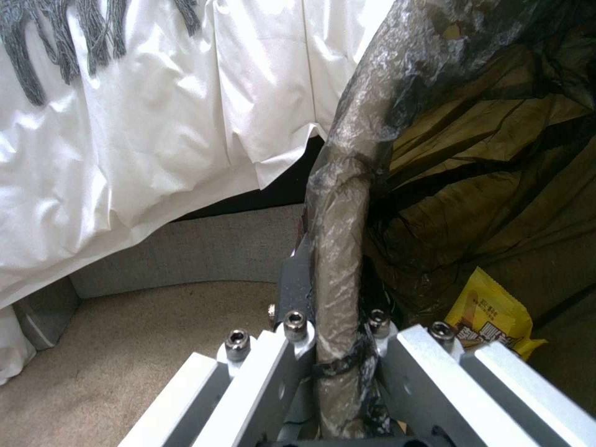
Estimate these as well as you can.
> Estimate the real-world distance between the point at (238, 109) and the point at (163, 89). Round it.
Measured in 3D, the distance from the point at (238, 109) to the point at (163, 89) is 11 centimetres.
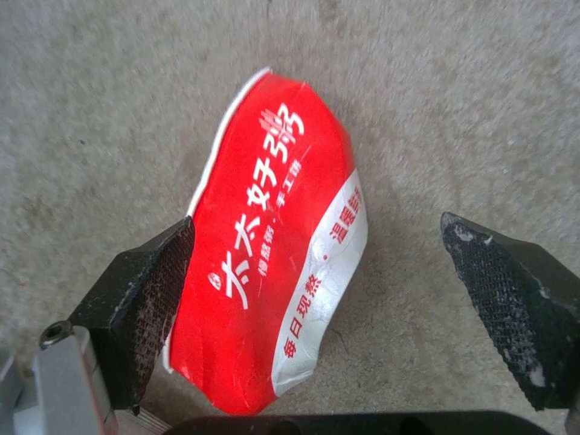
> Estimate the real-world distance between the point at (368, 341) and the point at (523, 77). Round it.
Measured in 3D, the distance from the point at (368, 341) to the point at (523, 77) is 19 centimetres.
